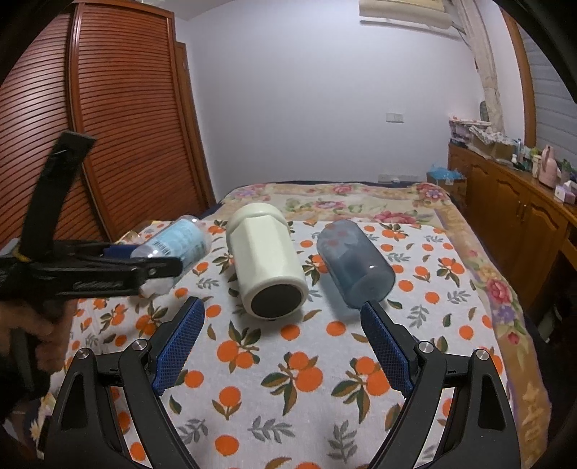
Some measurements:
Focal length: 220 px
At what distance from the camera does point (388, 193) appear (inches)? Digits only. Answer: 46.0
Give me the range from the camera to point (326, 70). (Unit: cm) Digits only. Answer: 152.9
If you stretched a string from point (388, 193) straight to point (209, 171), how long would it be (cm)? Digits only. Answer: 191.4
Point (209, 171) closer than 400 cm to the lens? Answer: Yes
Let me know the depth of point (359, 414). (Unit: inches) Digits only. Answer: 5.2
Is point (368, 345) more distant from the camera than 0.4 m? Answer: No
